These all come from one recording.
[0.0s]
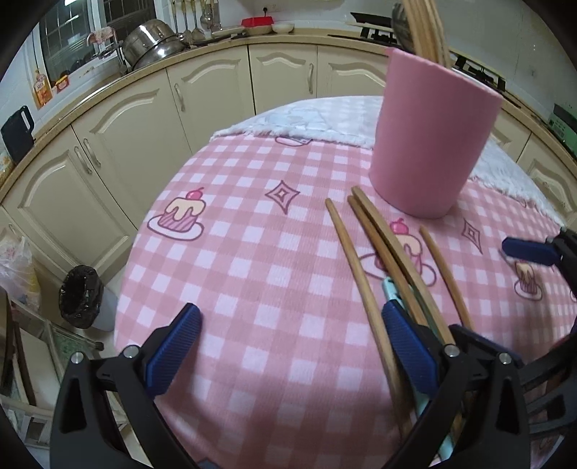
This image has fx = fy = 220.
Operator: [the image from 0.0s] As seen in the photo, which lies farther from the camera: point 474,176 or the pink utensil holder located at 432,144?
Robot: Point 474,176.
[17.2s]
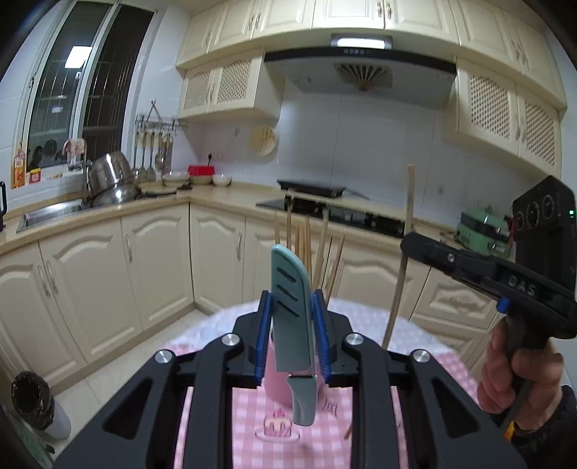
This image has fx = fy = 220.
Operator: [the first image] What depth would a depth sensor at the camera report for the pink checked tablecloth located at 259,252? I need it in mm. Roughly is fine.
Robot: 135 mm.
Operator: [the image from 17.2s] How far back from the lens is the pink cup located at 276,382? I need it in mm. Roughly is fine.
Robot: 236 mm.
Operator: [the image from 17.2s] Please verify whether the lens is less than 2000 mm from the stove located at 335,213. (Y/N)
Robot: Y.
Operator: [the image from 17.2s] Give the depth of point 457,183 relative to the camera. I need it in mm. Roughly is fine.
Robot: 1015 mm.
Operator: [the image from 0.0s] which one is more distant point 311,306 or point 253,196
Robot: Point 253,196.
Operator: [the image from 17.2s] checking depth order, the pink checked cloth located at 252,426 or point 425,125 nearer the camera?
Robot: The pink checked cloth located at 252,426.
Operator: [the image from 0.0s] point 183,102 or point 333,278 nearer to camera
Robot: Point 333,278.
